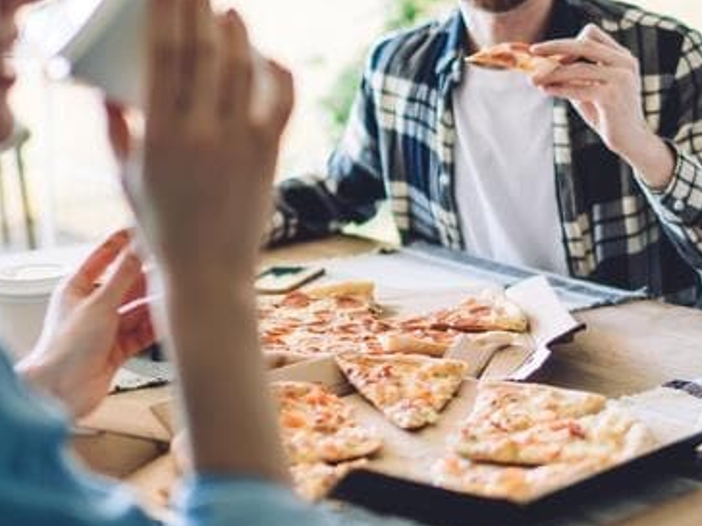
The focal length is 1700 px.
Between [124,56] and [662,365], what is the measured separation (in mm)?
985

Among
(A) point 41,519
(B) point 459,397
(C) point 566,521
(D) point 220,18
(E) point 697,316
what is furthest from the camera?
(E) point 697,316

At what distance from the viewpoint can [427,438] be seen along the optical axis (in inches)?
66.8

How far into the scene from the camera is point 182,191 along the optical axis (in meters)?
1.04

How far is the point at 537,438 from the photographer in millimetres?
1599

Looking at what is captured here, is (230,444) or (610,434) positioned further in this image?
(610,434)

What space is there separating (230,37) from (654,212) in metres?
1.80

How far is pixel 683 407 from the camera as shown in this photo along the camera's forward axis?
5.78 feet

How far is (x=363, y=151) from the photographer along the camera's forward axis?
9.86 feet

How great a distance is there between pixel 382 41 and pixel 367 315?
98cm

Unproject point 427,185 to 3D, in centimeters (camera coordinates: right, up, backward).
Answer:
(13, 13, -294)

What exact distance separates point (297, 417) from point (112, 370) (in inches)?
7.7

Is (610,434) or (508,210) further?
(508,210)

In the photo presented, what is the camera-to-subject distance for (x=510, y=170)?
9.52 ft

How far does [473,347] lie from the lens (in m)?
2.01

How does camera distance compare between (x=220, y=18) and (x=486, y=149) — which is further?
(x=486, y=149)

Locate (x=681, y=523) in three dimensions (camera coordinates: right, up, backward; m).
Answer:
(0.27, -0.22, -1.39)

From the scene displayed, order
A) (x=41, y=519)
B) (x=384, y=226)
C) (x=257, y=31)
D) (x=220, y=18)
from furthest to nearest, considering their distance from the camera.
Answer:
1. (x=257, y=31)
2. (x=384, y=226)
3. (x=220, y=18)
4. (x=41, y=519)

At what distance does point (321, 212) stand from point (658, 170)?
64 centimetres

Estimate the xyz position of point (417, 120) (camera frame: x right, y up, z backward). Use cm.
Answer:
(12, 25, -295)

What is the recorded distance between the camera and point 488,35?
291 centimetres

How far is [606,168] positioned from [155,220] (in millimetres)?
1838

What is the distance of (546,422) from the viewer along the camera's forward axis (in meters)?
1.66
